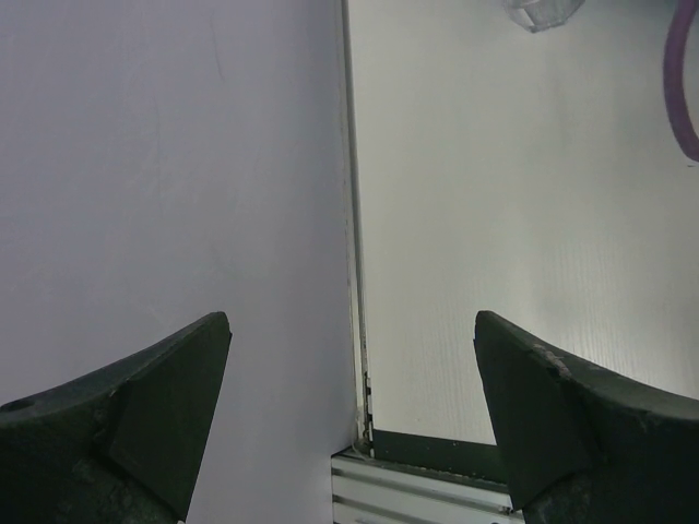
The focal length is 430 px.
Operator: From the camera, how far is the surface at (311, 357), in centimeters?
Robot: Around 47.6 centimeters
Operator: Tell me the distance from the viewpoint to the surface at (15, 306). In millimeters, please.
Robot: Around 269 millimeters
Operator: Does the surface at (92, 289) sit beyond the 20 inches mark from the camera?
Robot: No
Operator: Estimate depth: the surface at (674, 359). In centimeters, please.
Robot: Around 30.6 centimeters
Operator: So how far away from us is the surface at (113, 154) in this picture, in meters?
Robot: Around 0.326 meters
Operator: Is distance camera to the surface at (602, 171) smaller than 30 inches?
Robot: Yes
